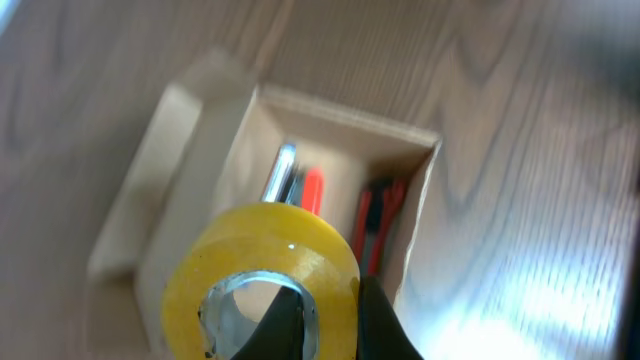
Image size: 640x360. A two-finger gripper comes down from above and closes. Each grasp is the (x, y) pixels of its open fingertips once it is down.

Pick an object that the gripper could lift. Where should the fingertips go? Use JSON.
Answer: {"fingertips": [[144, 126], [168, 133]]}

